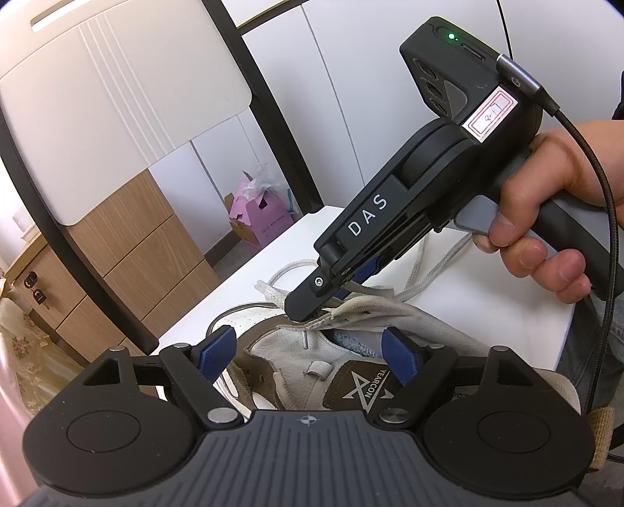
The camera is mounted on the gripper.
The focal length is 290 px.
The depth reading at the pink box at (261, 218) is 84.2 centimeters.
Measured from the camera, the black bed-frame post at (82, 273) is 26.3 centimeters away.
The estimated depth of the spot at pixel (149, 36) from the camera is 24.0 centimeters.
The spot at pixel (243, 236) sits 93.9 centimeters from the camera.
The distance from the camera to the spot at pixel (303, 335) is 18.2 centimeters.
